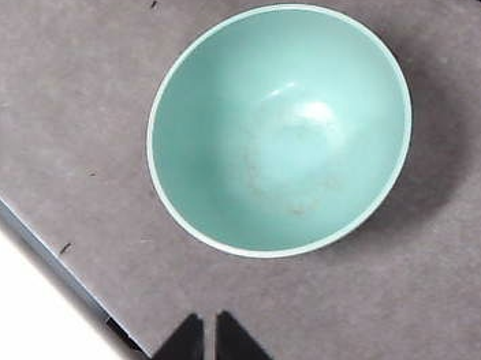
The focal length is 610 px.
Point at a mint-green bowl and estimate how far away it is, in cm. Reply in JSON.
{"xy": [279, 130], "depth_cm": 33.0}
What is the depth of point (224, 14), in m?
0.363
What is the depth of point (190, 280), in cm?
32.8
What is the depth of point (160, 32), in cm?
37.4
